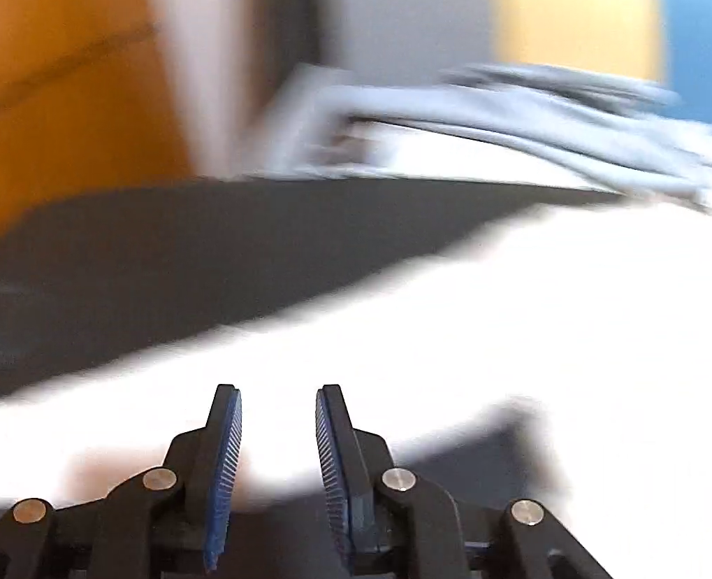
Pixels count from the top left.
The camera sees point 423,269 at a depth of 35 centimetres.
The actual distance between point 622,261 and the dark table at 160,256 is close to 43 centimetres.
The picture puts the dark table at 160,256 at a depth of 39 centimetres.
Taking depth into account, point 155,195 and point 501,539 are 52 centimetres apart.
